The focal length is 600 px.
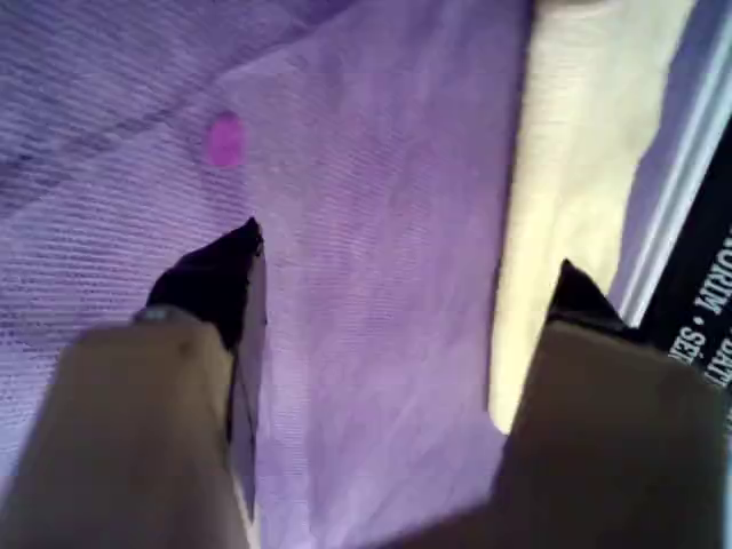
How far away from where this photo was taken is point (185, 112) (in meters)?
0.115

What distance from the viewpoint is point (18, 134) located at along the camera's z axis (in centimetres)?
9.4

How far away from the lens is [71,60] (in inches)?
3.71

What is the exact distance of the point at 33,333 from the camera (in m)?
0.113

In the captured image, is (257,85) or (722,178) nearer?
(257,85)

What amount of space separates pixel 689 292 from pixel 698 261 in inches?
1.92

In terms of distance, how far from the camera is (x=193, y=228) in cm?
13.1

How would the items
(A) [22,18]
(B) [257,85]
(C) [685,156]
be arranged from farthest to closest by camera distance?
(C) [685,156] → (B) [257,85] → (A) [22,18]

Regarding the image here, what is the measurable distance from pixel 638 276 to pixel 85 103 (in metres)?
0.637

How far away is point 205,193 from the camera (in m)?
0.129

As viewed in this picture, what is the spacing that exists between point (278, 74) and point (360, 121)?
0.112 feet

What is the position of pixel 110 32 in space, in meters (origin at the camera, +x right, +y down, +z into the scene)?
(-0.037, -0.041, 0.097)

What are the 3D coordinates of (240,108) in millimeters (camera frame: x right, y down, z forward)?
(-21, -36, 125)

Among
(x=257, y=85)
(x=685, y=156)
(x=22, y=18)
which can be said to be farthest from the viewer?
(x=685, y=156)

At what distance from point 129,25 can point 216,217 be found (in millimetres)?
47

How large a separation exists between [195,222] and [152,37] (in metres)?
0.040

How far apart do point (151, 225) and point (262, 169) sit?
30 millimetres

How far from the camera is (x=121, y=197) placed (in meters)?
0.114

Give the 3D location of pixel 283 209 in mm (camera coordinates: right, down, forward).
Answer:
(-15, -18, 151)

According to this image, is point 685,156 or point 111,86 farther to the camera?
point 685,156

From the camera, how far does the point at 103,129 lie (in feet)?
0.341

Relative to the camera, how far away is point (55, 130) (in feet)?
0.321

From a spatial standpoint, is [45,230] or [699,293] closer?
[45,230]
